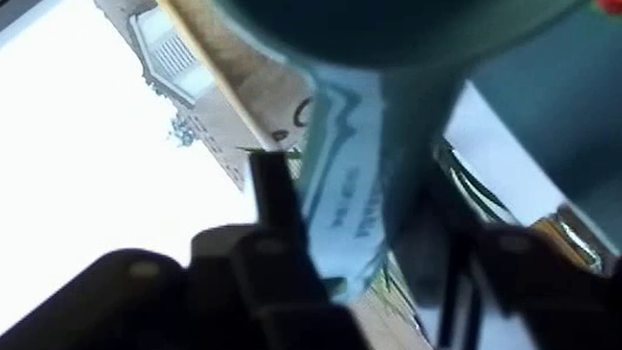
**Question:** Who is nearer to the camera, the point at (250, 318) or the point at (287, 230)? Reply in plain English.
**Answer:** The point at (250, 318), by the look of it.

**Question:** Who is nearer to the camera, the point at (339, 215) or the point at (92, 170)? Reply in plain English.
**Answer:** The point at (339, 215), by the look of it.

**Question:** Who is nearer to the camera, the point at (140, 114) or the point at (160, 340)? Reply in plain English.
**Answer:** The point at (160, 340), by the look of it.

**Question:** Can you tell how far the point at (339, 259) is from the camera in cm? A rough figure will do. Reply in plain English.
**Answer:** 16 cm from the camera.

